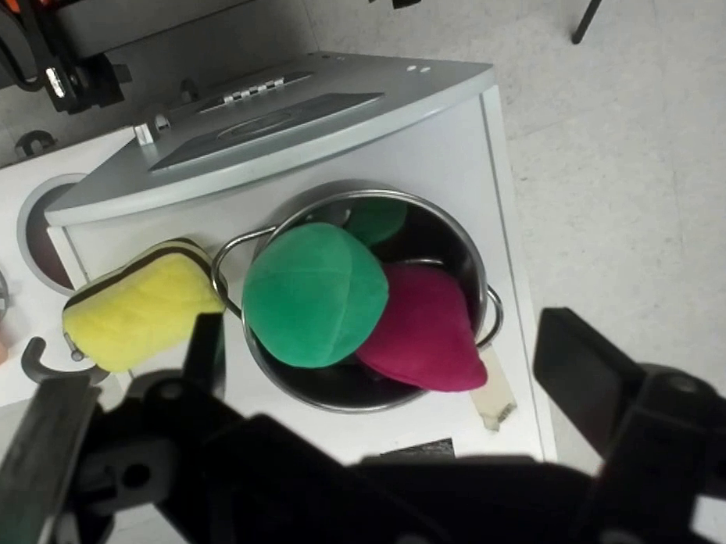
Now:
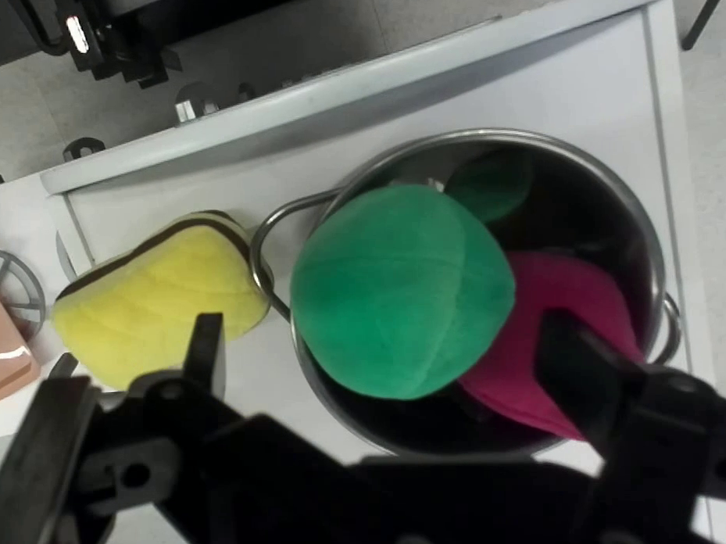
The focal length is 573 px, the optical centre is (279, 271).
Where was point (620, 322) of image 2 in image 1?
[460, 311]
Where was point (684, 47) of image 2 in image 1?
[574, 42]
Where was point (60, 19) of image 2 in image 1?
[39, 68]
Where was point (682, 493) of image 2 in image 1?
on the gripper
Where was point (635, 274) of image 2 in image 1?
[469, 279]
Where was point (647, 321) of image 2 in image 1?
[477, 310]
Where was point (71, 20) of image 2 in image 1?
[49, 70]
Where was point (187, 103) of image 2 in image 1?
[144, 126]
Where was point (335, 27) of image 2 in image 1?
[268, 20]
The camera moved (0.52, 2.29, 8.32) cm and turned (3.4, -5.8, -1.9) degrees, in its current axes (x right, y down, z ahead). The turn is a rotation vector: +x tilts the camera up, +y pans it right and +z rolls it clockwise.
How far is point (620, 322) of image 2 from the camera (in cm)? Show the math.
Same point in image 1: (460, 311)
Lens distortion: small
With the camera's turn undone = (460, 311) rotated by (-3.4, 5.8, 1.9) degrees = (525, 355)
Shift in x = 525 − 620 = -95 px
Pixels from centre = 525 − 279 = 246 px
Depth = (focal length × move right − pixels from centre × move ahead) ÷ shift = (573 × 0.52 − 246 × 8.32) ÷ (-95) = (297.96 − 2046.72) ÷ (-95) = -1748.76 ÷ (-95) = 18.4 cm
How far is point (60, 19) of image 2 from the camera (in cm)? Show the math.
Same point in image 1: (39, 68)
Lens distortion: small
With the camera's turn undone = (39, 68) rotated by (-3.4, 5.8, 1.9) degrees = (114, 105)
Shift in y = 105 − 19 = 86 px
Pixels from centre = 105 − 271 = -166 px
Depth = (focal length × move down − pixels from centre × move ahead) ÷ shift = (573 × 2.29 − (-166) × 8.32) ÷ 86 = (1312.17 − (-1381.12)) ÷ 86 = 2693.29 ÷ 86 = 31.3 cm
